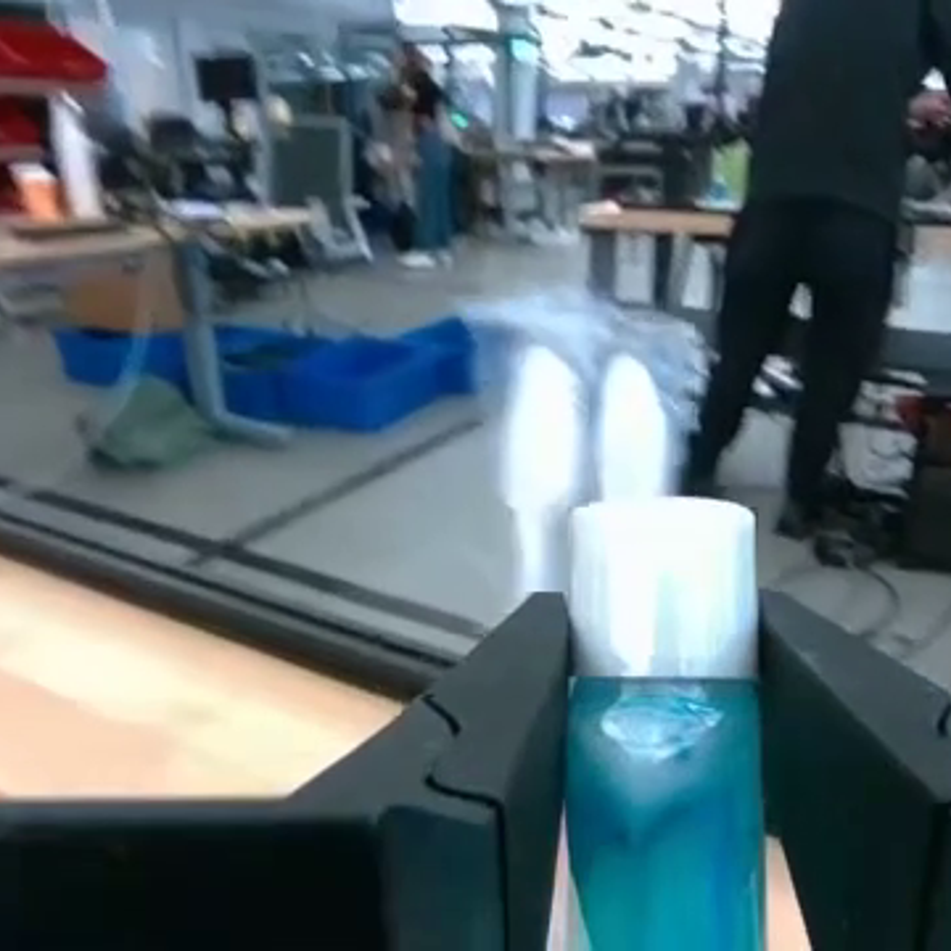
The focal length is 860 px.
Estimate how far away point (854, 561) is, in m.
2.265
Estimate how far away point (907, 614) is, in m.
2.044
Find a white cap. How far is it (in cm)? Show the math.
Position in the image: (664, 550)
Endpoints: (569, 587), (754, 587)
Size in pixels = 754 - 569 = 185 px
Real size: about 2.1 cm
Depth = focal length * real size / size in pixels = 860 * 2.1 / 185 = 9.8 cm
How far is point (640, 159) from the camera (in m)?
2.822
